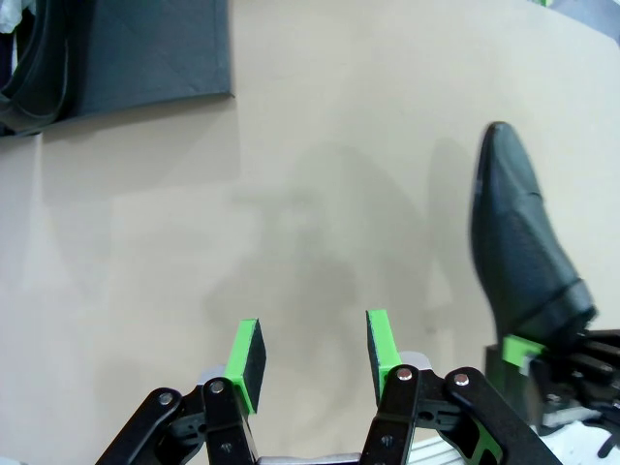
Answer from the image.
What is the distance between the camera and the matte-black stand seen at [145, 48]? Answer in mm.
Approximately 241 millimeters
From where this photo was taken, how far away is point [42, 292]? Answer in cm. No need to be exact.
Approximately 29 centimeters
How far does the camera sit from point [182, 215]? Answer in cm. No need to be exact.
Approximately 32 centimeters
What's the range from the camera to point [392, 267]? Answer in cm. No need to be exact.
Approximately 35 centimeters
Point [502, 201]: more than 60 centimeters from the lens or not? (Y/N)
N
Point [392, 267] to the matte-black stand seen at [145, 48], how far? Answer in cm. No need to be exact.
Approximately 31 centimeters
